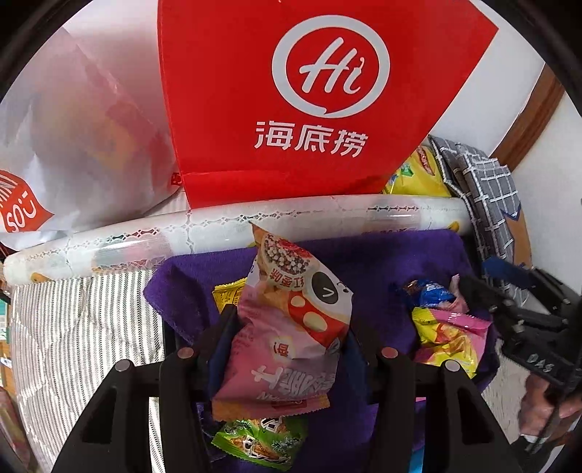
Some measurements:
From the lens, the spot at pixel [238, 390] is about 70 mm away.
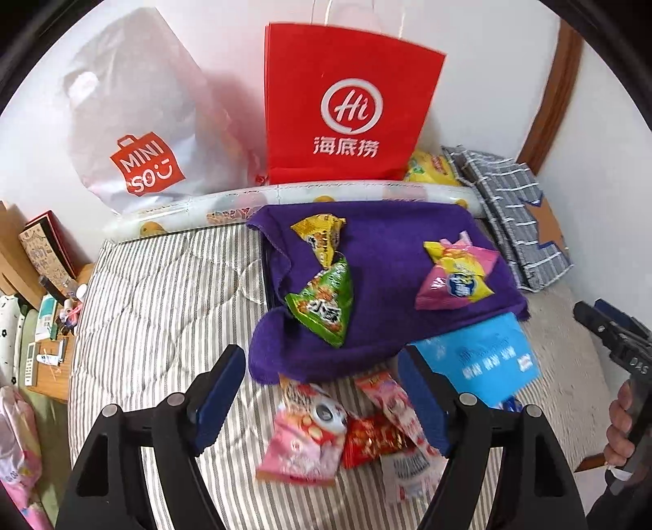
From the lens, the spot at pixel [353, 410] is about 214 mm away.
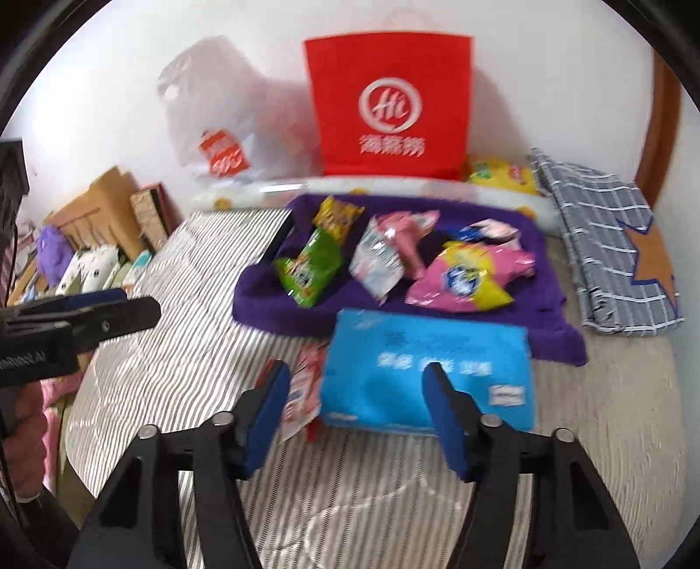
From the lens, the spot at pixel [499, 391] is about 156 mm away.
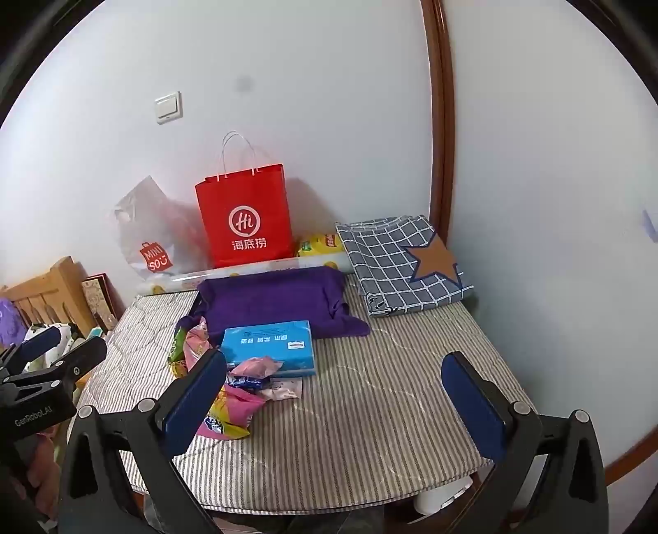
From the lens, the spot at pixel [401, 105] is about 592 mm away.
